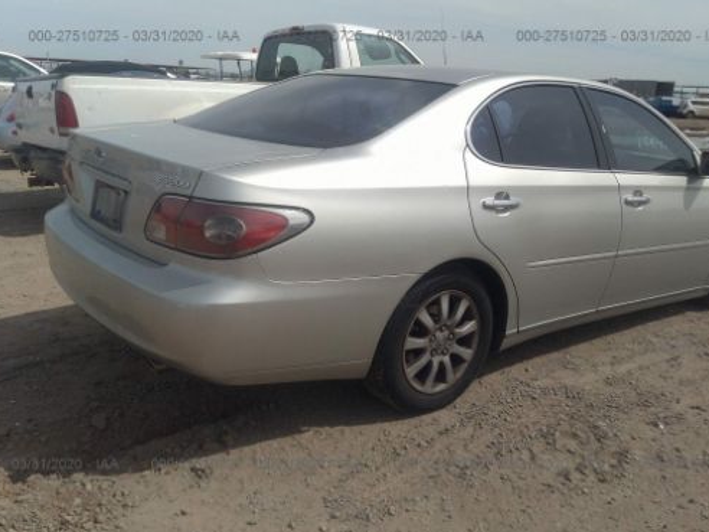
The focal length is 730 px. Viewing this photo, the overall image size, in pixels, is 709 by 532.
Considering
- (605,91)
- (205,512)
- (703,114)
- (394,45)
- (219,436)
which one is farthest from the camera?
(703,114)

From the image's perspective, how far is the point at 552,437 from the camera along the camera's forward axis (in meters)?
3.27

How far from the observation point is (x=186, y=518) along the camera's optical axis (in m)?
2.62

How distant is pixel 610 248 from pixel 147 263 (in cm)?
247

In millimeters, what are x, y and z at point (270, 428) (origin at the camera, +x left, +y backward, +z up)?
(374, -3255, -723)

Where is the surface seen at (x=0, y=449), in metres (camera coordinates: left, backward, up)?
(1.44, -3.04, -0.75)

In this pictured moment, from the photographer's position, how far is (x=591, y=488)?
289cm

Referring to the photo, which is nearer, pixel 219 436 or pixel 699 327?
pixel 219 436

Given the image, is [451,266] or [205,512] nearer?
[205,512]

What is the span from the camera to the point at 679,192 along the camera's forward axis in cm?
446

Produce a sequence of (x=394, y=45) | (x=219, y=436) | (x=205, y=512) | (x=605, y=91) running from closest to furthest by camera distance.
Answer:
(x=205, y=512), (x=219, y=436), (x=605, y=91), (x=394, y=45)

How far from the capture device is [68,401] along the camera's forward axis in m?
3.45

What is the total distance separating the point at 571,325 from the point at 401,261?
1.46 m

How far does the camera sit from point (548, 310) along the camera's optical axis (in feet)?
12.5

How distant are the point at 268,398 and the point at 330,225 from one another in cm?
110

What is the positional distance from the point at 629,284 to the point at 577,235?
677 millimetres

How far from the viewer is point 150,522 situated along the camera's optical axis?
2588mm

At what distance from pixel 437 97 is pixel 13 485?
2418mm

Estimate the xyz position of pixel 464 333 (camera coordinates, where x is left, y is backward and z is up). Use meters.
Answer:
(-0.52, -3.43, -0.32)

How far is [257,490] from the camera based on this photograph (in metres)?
2.80

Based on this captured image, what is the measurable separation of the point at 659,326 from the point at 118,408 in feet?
11.2

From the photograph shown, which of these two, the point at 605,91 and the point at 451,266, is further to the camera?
the point at 605,91

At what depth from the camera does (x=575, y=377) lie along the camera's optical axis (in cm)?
393
